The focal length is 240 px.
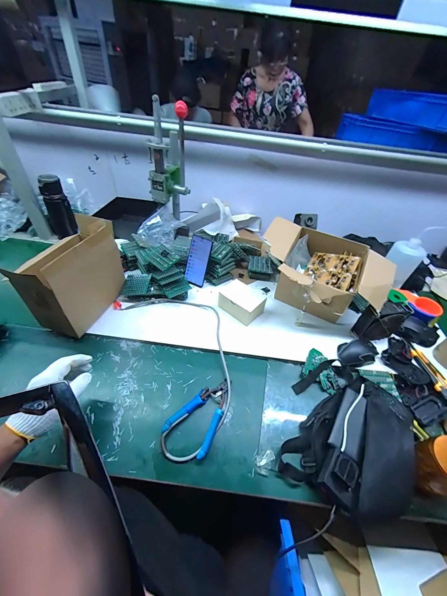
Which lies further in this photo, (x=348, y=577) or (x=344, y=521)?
(x=344, y=521)

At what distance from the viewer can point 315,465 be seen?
0.49 metres

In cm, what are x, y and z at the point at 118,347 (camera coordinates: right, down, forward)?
(-27.9, 13.3, 65.0)

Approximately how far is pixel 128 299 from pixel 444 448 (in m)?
0.80

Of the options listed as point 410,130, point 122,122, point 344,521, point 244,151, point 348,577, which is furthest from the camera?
point 410,130

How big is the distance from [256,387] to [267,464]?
0.534ft

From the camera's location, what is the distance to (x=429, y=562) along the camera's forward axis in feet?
1.58

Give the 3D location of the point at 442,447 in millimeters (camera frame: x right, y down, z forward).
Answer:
(397, 270, 443)

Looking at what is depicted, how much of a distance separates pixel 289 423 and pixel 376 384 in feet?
0.85

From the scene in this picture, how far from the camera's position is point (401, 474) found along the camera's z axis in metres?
0.46

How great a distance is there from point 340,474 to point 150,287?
0.65m

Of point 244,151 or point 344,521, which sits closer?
point 344,521

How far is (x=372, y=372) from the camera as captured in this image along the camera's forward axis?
65.2 cm

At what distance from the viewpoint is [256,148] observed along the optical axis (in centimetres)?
97.0

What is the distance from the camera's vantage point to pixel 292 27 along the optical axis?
1330 mm

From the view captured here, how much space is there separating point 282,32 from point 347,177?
0.93 metres

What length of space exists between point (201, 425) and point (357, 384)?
0.39 metres

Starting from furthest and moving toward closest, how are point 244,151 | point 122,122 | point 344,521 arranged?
1. point 244,151
2. point 122,122
3. point 344,521

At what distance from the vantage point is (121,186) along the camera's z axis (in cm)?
106.3

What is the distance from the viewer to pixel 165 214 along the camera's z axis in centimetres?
87.2

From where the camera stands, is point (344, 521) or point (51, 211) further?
point (51, 211)

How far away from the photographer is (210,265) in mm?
807

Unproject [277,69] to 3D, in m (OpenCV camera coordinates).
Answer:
(0.312, -1.328, 1.424)
